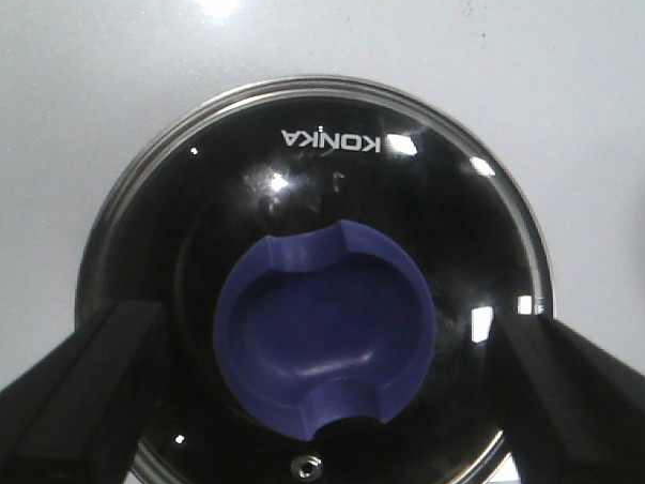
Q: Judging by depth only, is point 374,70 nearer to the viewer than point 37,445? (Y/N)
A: N
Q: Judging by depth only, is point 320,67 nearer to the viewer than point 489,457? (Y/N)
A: N
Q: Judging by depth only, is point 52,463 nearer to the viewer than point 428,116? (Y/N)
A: Y
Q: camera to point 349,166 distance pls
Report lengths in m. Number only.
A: 0.186
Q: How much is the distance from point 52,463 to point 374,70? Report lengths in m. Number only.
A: 0.258
